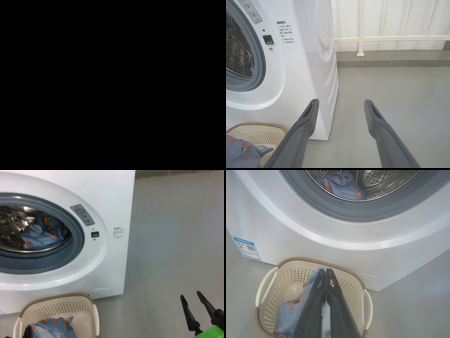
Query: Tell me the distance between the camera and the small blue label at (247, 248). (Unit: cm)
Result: around 35.0 centimeters
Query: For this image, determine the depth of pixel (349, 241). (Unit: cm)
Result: around 31.6 centimeters
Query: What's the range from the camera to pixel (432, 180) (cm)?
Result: around 20.1 centimeters
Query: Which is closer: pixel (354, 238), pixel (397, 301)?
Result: pixel (354, 238)
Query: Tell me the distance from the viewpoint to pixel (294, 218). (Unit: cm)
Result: around 27.0 centimeters
